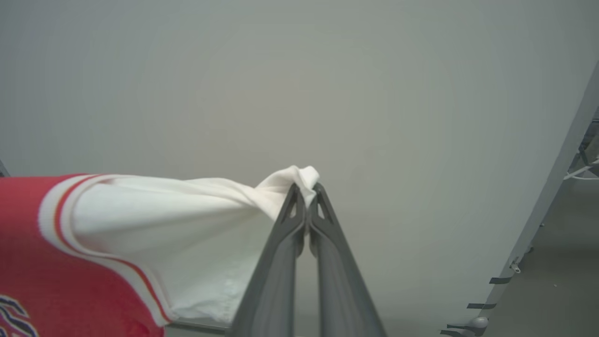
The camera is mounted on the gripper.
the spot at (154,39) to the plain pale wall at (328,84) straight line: 26.5 cm.
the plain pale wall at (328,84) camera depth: 33.4 cm.
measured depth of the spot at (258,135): 37.2 cm.
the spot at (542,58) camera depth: 30.3 cm.
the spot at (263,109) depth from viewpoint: 35.5 cm.
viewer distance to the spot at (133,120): 37.8 cm.
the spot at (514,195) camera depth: 37.8 cm.
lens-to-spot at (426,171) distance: 36.8 cm.
